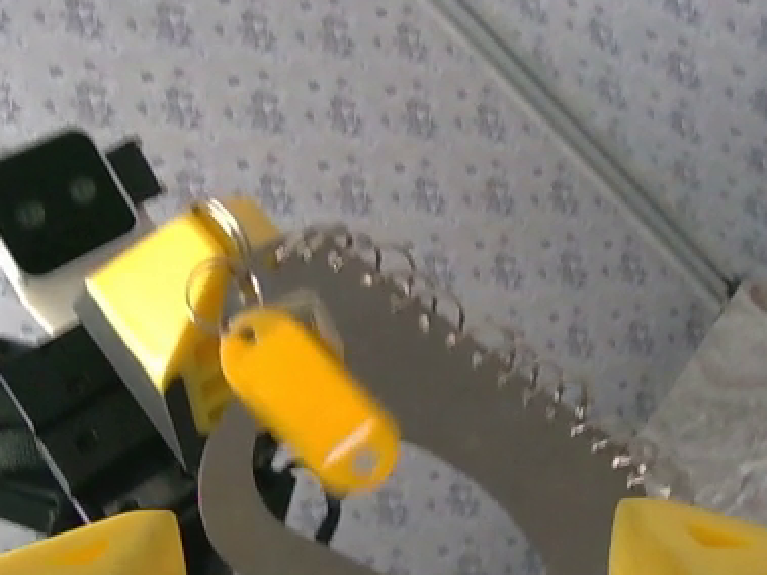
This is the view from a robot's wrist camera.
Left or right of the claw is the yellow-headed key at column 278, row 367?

Left.

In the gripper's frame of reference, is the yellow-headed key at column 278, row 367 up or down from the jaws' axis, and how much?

2.9 cm down.

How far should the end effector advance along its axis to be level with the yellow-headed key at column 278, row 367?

About 7.9 cm.

